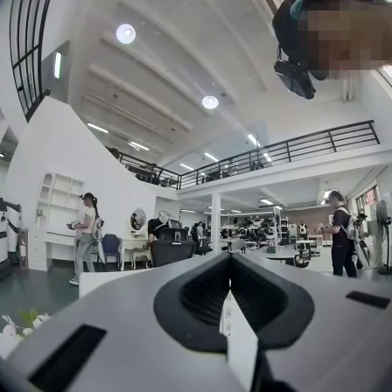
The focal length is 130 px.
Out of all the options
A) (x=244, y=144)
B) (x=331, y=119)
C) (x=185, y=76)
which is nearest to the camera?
(x=331, y=119)

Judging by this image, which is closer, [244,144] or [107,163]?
[107,163]

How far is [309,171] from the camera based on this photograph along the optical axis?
2406 mm

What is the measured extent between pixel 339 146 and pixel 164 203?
6.473 meters

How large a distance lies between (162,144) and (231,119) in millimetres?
3754

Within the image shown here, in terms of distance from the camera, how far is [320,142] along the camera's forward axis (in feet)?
8.012

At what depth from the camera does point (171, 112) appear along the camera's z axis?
15.398 ft

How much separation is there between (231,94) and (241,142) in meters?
1.895

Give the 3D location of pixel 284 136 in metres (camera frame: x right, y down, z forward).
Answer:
(2.758, -1.912, 3.339)

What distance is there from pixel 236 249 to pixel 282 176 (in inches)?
99.36

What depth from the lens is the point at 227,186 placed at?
413.8cm

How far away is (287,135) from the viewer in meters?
3.275

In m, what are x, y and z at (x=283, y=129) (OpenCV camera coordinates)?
(2.761, -2.194, 3.390)

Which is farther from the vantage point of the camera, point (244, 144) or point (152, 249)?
point (244, 144)

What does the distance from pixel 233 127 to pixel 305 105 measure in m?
2.708

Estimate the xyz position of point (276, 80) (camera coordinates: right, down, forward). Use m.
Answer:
(2.223, -3.483, 2.628)

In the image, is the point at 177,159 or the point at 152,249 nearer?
the point at 152,249

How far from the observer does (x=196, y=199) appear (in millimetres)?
5548

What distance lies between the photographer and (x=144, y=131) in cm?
584.1

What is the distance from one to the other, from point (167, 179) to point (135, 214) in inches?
102.82

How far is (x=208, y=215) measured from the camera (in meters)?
6.424

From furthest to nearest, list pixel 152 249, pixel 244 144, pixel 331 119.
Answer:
pixel 244 144 → pixel 331 119 → pixel 152 249

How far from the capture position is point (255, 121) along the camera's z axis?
404.7cm
